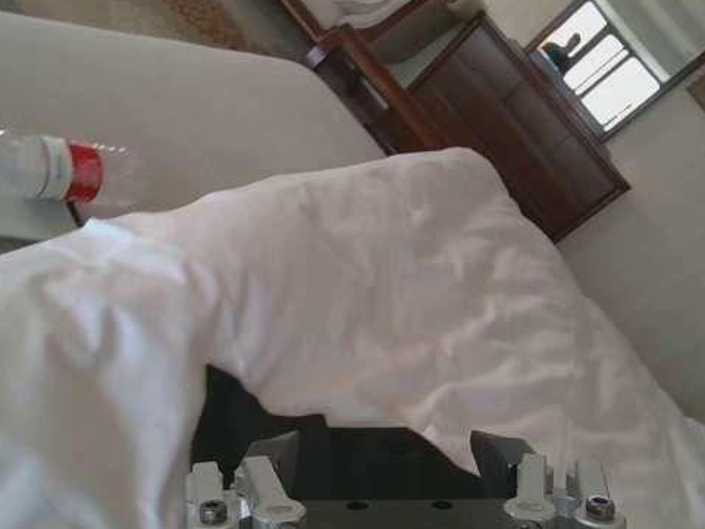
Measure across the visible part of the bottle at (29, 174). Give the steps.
Physical size ≈ 6.1 cm
Edge pixels: (27, 197), (34, 134)
Size in pixels = √((34 − 27)² + (197 − 134)²) = 63 px
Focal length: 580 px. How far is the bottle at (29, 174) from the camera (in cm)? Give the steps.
Depth = focal length × physical size ÷ size in pixels = 580 × 6.1 ÷ 63 = 56.2 cm
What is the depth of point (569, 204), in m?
2.973
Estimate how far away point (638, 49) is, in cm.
304.5
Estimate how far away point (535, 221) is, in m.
3.057
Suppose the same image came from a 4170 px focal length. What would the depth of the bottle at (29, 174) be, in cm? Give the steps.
Depth = focal length × physical size ÷ size in pixels = 4170 × 6.1 ÷ 63 = 403.8 cm
